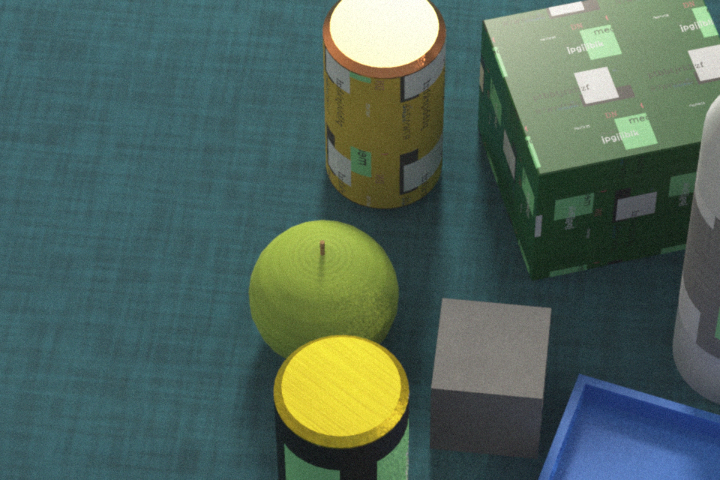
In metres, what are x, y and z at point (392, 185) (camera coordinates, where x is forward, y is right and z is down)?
(1.581, 0.018, -0.030)

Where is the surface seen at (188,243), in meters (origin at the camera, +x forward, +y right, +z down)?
(1.590, -0.096, 0.002)

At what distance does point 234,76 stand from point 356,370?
32.3cm

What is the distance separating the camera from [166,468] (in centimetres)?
150.1

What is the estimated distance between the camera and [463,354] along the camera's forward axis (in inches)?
58.03

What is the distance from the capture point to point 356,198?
5.237 ft

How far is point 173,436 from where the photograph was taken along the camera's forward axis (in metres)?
1.513

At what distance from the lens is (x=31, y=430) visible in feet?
4.972

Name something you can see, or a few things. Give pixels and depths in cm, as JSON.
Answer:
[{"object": "can", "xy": [384, 100], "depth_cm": 152.1}]

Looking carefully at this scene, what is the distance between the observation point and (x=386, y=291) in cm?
150.1

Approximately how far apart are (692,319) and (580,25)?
0.596ft

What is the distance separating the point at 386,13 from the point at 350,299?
16.0cm

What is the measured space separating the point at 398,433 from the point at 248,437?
14.9 centimetres

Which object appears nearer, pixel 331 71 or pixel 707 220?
pixel 707 220

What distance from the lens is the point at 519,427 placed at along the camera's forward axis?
58.31 inches

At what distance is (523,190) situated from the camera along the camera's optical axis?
1542 millimetres

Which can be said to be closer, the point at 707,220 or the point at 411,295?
the point at 707,220
